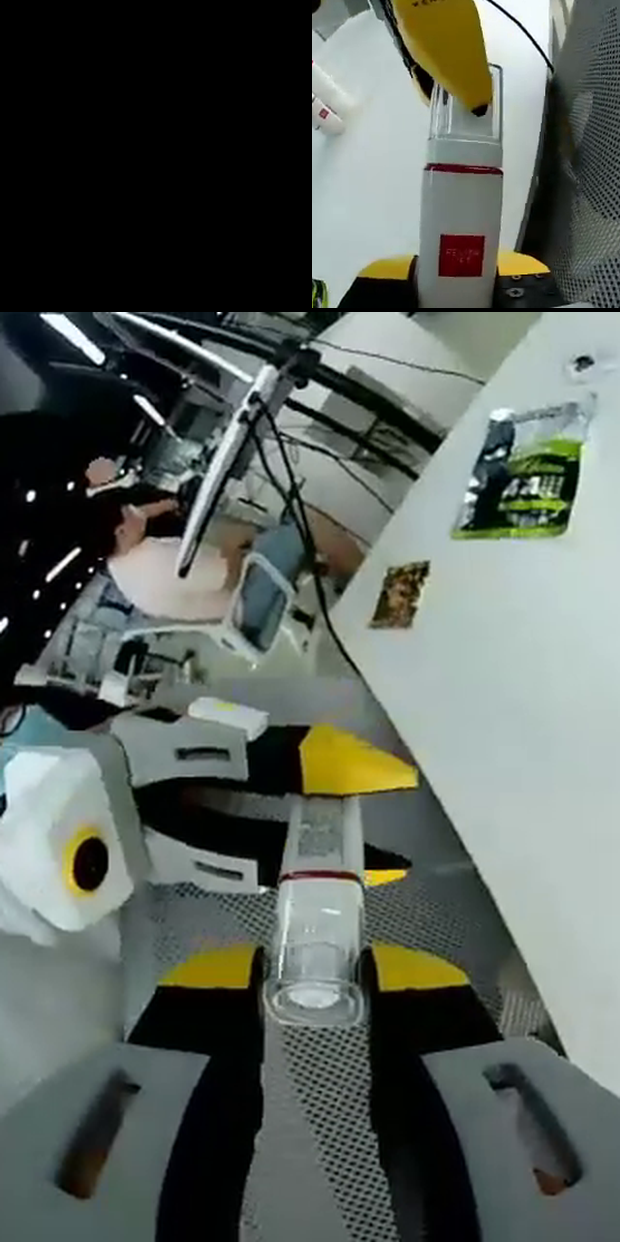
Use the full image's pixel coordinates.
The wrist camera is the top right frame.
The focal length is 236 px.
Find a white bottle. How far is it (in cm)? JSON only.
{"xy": [461, 248], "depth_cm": 7.1}
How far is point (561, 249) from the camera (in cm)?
14.9
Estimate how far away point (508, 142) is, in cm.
22.4
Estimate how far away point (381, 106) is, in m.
0.37
